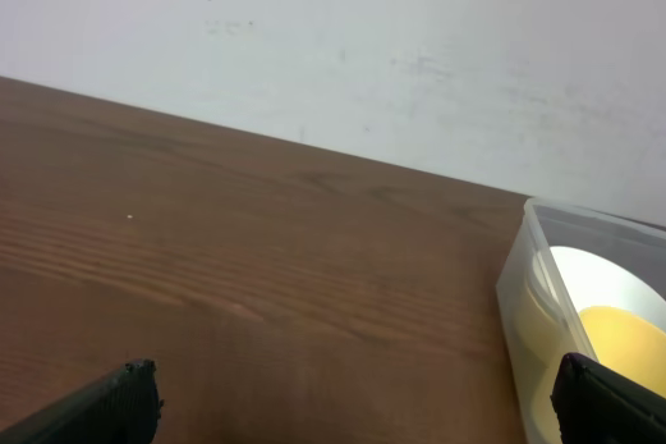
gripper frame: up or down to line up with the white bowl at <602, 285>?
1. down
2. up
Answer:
1
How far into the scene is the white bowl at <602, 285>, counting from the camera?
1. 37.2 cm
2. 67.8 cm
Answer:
1
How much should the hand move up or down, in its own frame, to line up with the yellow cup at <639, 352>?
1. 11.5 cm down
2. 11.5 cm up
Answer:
1
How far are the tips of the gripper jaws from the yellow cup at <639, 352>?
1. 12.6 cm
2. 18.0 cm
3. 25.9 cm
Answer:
3
